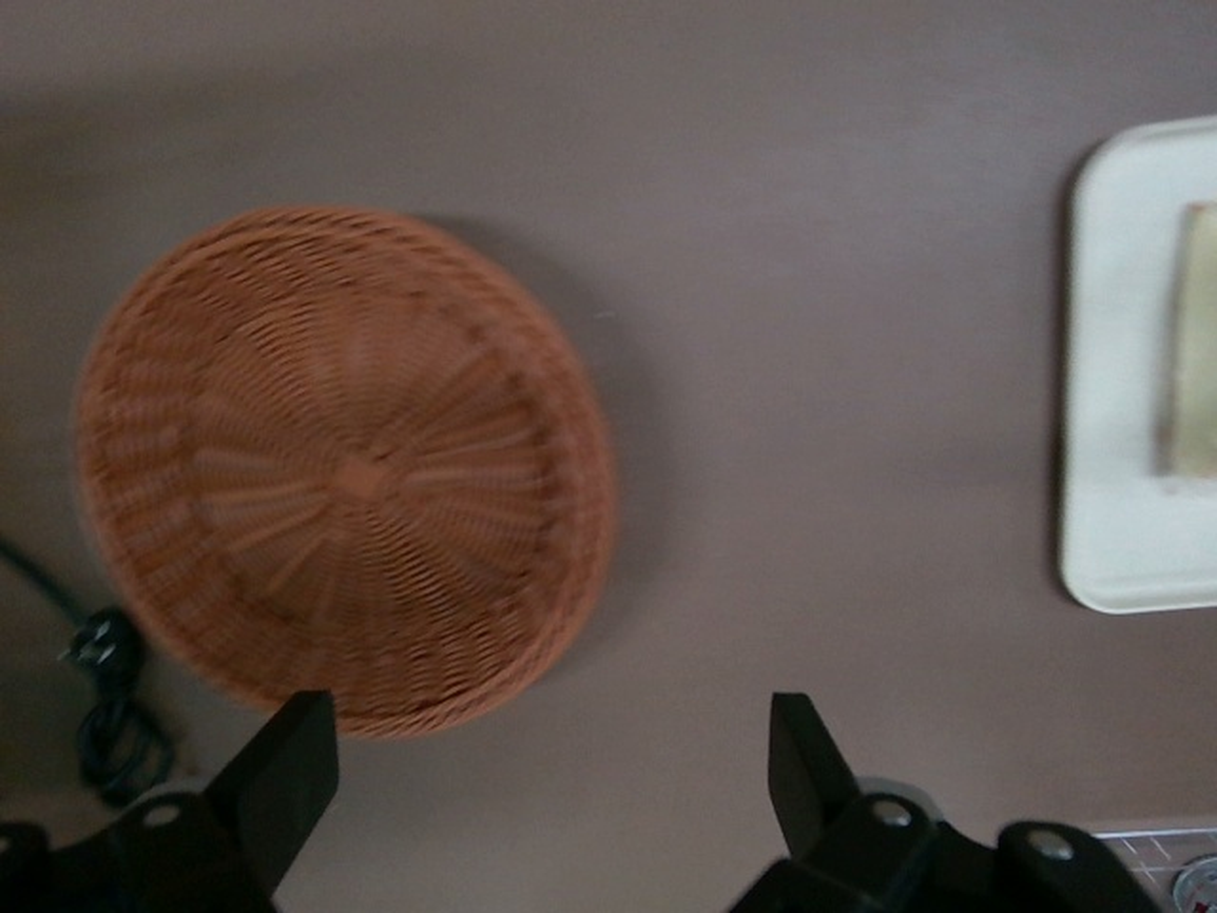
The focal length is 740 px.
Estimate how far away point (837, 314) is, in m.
0.402
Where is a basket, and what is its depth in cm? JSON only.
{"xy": [341, 466], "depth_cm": 42.9}
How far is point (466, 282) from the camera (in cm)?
35.5
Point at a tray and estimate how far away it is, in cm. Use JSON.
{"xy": [1122, 381], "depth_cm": 40.0}
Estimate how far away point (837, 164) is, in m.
0.383
